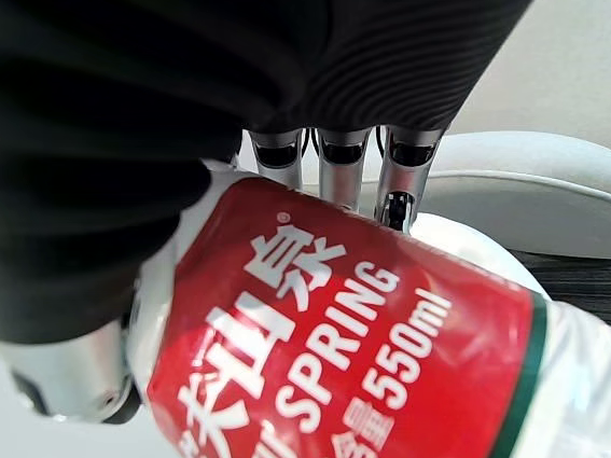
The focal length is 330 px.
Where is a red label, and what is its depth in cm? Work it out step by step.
Pixel: (335, 352)
Edges: (173, 307), (500, 428)
Size in the image = sqrt((500 - 173)^2 + (428 - 307)^2) = 349 px
Physical size: about 7.0 cm
Distance from the camera = focal length * physical size / size in the image = 330 * 7.0 / 349 = 6.6 cm
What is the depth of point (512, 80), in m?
0.47
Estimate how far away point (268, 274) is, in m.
0.07
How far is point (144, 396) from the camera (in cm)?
7.3
